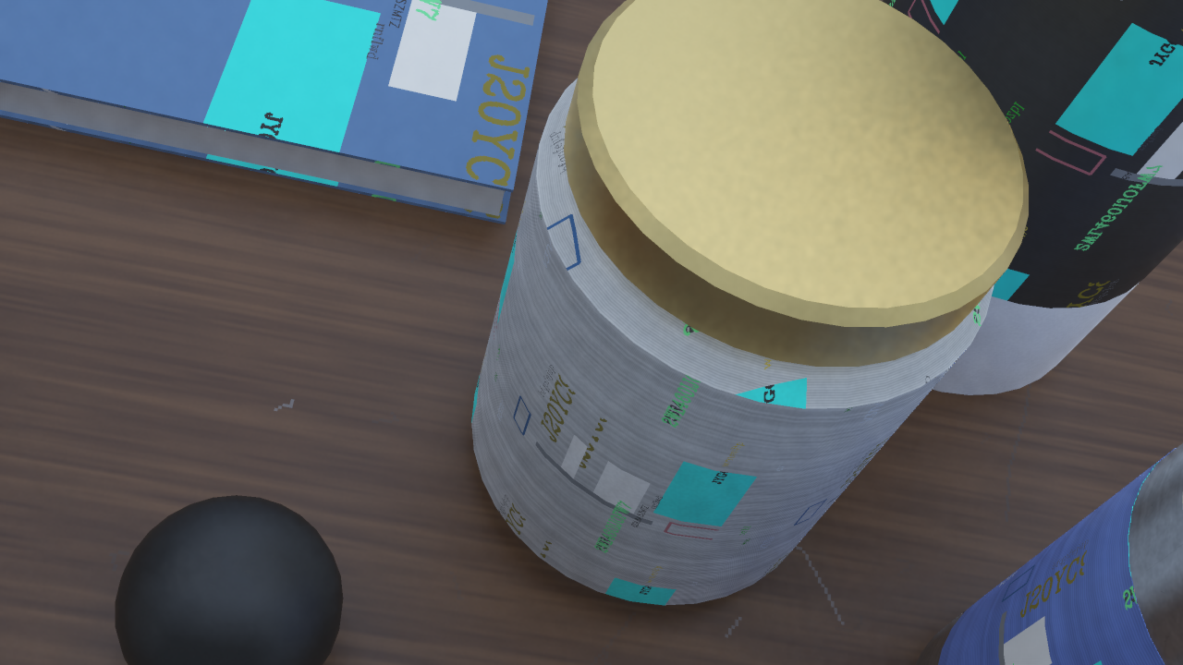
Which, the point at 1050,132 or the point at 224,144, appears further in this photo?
the point at 224,144

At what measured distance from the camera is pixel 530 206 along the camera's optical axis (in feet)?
0.67

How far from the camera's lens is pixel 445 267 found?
0.976ft

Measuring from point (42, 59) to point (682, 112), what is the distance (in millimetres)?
180

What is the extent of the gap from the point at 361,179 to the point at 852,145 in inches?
5.86

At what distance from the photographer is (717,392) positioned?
7.29 inches

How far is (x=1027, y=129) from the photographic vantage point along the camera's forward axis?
240 millimetres

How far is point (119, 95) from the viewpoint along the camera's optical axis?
0.29 m

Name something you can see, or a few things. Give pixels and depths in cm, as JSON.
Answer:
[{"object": "jar", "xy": [735, 284], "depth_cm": 17.2}]

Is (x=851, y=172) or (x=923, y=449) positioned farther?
(x=923, y=449)

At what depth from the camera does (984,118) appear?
201 mm

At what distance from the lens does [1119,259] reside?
0.26m

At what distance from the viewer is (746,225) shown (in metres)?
0.18

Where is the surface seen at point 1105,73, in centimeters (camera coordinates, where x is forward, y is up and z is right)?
(22.3, 4.8, 9.5)

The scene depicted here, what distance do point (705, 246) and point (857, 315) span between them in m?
0.02

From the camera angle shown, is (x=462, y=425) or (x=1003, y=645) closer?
(x=1003, y=645)

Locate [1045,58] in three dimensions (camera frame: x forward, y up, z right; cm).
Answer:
(22.8, 5.2, 8.5)

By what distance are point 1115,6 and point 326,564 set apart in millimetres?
172
